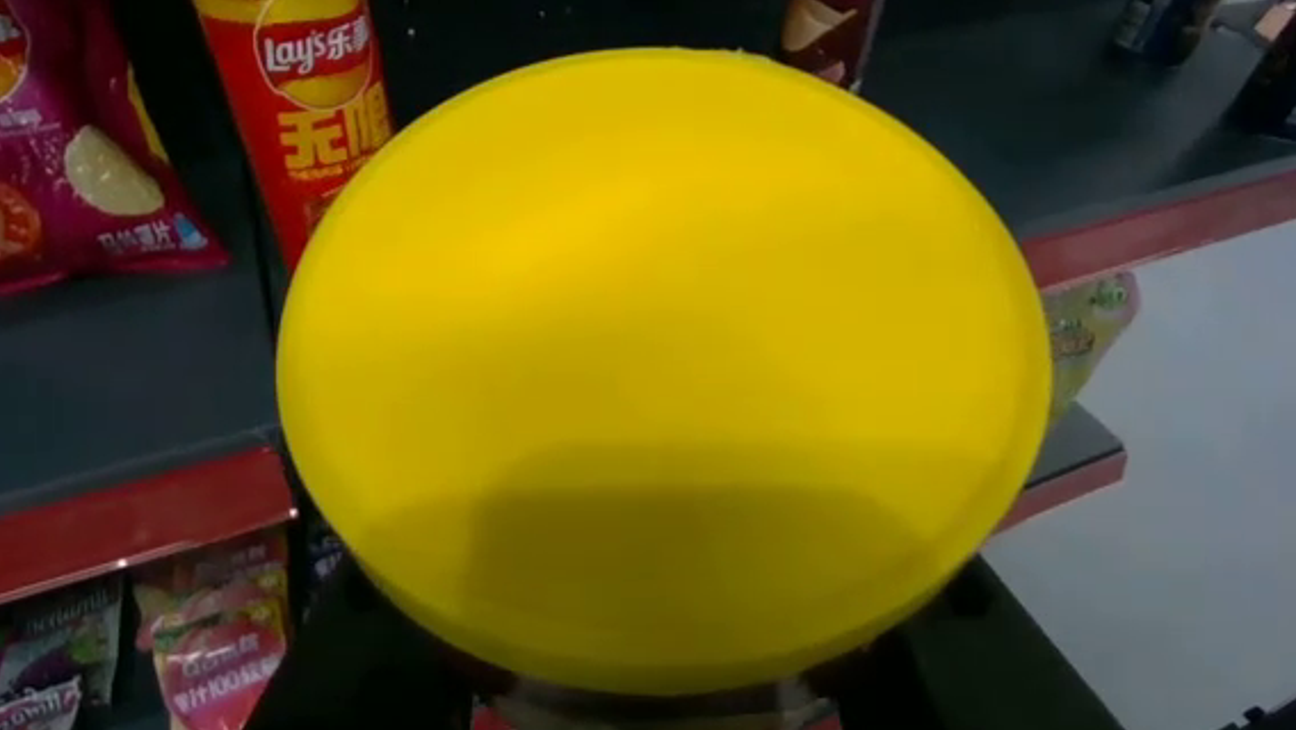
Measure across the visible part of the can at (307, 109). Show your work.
Physical size ≈ 6.2 cm
Endpoints: (239, 134), (381, 84)
Apparent size = √((381 - 239)² + (134 - 84)²) = 151 px
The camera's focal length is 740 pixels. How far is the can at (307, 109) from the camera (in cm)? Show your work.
Depth = focal length · physical size / apparent size = 740 · 6.2 / 151 = 30.4 cm
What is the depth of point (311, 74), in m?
0.29
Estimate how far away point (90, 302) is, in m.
0.42
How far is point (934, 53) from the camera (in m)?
0.65
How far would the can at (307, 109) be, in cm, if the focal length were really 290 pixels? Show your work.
Depth = focal length · physical size / apparent size = 290 · 6.2 / 151 = 11.9 cm
